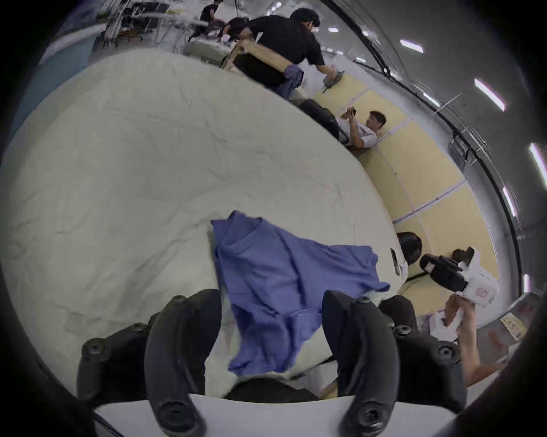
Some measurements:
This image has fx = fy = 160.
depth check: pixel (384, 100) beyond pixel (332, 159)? yes
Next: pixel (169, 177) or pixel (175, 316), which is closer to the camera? pixel (175, 316)
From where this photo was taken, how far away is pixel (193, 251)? about 18.7 centimeters
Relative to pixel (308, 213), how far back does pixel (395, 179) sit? about 101.3 centimeters
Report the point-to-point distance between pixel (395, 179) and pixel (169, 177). about 191.8 centimeters
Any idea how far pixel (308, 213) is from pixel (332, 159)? about 50.4 centimeters
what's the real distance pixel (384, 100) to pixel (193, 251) about 273.8 centimeters
